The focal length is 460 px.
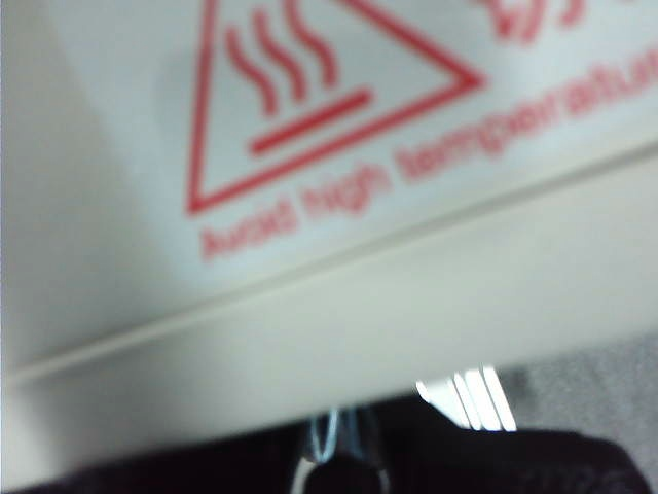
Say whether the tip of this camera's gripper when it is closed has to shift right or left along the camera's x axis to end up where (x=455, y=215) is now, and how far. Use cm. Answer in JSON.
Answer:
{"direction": "right", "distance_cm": 2.2}

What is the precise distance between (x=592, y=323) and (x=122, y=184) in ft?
0.319

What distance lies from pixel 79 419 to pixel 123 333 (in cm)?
2.1

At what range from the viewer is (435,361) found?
0.086 metres

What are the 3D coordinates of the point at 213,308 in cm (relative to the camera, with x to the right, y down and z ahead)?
(-2.6, 1.3, 9.6)

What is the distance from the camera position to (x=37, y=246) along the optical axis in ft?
0.347

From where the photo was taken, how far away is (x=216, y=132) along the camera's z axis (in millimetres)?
98

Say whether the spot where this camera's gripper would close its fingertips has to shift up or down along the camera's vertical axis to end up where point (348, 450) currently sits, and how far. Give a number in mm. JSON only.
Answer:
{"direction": "down", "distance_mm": 21}

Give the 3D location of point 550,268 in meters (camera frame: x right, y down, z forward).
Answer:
(0.038, 0.004, 0.082)

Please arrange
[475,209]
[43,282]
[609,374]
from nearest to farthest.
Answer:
[475,209] → [43,282] → [609,374]

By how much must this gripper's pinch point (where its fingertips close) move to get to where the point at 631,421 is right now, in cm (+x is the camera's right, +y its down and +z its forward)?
(14.9, 6.3, 10.1)

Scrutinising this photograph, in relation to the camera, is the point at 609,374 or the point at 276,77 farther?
the point at 609,374

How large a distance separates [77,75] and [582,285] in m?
0.111

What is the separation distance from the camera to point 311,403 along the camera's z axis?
89mm

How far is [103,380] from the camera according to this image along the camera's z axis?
3.96 inches

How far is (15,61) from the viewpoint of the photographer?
0.337 ft

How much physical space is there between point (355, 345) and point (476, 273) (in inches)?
1.04

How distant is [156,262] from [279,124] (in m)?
0.040

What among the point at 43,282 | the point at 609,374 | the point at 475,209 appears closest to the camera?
the point at 475,209

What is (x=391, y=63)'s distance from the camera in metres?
0.091

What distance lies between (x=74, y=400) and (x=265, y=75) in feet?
0.268

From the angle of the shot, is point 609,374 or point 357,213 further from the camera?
point 609,374

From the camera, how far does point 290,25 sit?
94 millimetres

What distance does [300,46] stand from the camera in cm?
9.4

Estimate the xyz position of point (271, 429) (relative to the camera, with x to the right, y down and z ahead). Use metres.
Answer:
(-0.009, 0.025, 0.064)

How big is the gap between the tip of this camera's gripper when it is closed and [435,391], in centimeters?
14.4
